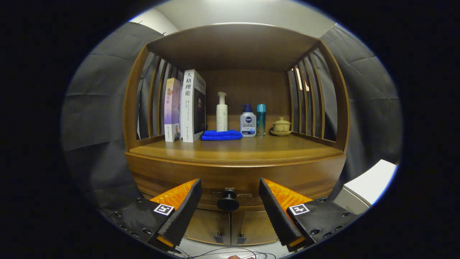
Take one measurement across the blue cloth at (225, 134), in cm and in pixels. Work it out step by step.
True size ~ 13.0 cm
Opposite edges: (202, 135), (241, 134)
Size in pixels = sqrt((241 - 202)**2 + (135 - 134)**2) = 39 px
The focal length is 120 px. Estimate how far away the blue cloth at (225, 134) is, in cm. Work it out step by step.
Distance = focal length * true size / size in pixels = 120 * 13.0 / 39 = 40.0 cm
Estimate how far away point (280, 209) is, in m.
0.073
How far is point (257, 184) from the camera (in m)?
0.186
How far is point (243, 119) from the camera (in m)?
0.418
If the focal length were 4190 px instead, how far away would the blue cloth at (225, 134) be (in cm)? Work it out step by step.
Distance = focal length * true size / size in pixels = 4190 * 13.0 / 39 = 1396.7 cm
